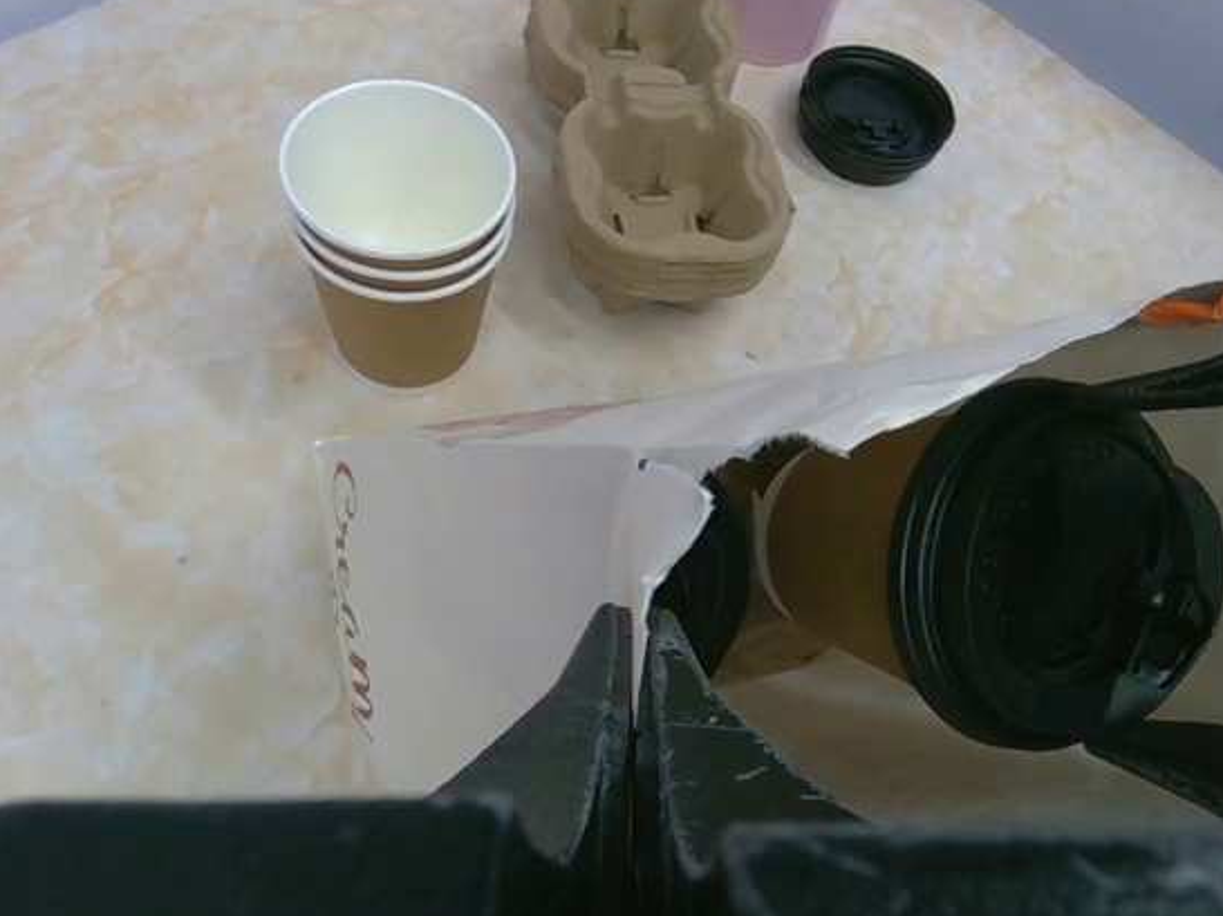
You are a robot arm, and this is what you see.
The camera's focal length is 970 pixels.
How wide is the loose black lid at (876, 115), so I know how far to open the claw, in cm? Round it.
9 centimetres wide.
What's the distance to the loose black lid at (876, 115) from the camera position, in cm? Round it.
Looks like 58 centimetres.
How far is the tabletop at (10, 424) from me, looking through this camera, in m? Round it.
Approximately 0.41 metres.
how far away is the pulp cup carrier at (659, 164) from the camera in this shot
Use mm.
Its depth is about 489 millimetres.
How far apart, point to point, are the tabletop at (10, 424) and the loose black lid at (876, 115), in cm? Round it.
They're about 49 centimetres apart.
